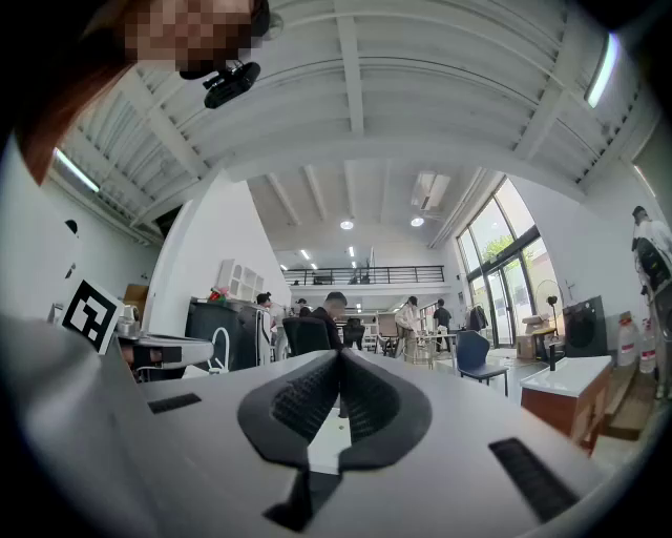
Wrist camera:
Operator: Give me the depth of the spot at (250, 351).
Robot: ~4.0 feet
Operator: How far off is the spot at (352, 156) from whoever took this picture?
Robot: ~4.5 feet
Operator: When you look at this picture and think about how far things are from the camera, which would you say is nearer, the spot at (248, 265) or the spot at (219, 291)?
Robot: the spot at (219, 291)
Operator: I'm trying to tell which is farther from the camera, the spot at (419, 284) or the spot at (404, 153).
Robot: the spot at (419, 284)
